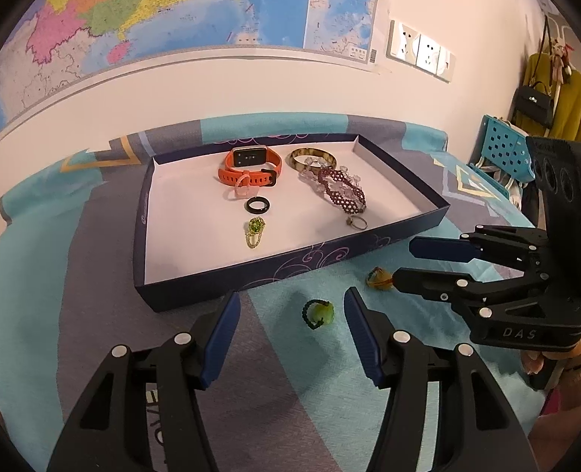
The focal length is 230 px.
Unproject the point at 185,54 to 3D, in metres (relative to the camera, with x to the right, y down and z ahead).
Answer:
(-0.144, -0.247, 0.214)

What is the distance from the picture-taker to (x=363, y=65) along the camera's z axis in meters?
0.319

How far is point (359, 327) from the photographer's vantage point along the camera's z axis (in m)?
0.091

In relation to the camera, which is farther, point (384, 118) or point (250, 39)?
point (384, 118)

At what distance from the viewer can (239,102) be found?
0.977 ft

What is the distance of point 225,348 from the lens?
0.088 m

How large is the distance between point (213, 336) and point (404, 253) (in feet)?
0.590

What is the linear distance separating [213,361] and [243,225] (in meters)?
0.136

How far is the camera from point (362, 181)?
274 mm

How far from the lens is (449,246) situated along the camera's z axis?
0.476 feet

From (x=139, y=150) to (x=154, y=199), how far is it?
11.9cm

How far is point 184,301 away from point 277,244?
3.37 inches

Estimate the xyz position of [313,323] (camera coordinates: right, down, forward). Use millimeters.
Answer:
(15, 55, 137)

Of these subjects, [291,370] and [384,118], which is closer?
[291,370]

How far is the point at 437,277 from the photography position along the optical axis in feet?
0.394

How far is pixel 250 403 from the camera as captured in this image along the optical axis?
0.101 meters

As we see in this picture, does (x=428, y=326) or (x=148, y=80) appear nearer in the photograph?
(x=428, y=326)
